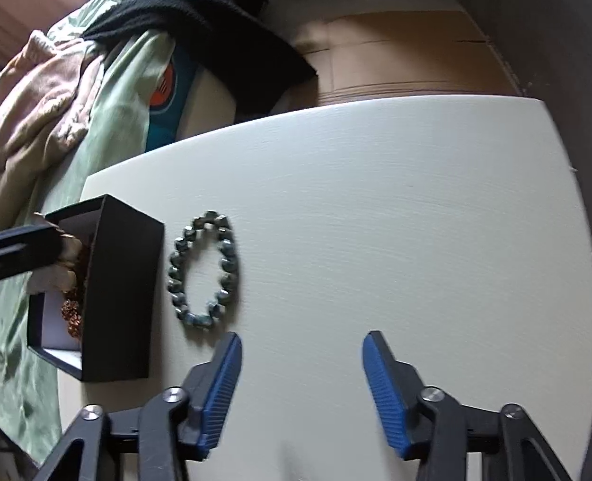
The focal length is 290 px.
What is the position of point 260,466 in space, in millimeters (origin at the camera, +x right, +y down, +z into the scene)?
(-22, 130, 131)

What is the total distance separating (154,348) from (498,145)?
0.863 feet

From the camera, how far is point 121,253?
6.46 inches

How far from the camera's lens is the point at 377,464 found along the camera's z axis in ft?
0.372

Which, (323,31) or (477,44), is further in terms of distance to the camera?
(323,31)

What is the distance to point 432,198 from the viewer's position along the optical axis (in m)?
0.146

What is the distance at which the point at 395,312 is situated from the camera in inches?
5.38

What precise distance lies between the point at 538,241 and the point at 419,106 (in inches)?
4.37

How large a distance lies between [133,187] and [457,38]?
105.0 centimetres

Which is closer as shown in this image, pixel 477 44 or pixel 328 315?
pixel 328 315

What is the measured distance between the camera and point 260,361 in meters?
0.152

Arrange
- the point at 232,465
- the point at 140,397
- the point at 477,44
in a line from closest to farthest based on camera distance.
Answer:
the point at 232,465 < the point at 140,397 < the point at 477,44

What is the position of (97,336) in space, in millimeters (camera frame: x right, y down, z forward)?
(-119, 54, 137)

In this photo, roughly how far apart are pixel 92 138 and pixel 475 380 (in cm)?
47.9

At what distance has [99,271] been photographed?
0.145m

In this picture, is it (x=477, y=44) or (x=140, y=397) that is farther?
(x=477, y=44)

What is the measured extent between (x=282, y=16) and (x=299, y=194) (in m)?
1.271

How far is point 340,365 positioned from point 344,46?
3.277ft

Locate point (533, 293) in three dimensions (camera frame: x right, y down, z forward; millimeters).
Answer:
(123, 25, 112)

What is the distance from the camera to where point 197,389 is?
3.10 inches

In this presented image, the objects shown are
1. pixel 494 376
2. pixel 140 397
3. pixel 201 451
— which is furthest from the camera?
pixel 140 397

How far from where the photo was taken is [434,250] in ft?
0.455

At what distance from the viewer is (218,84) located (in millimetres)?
615
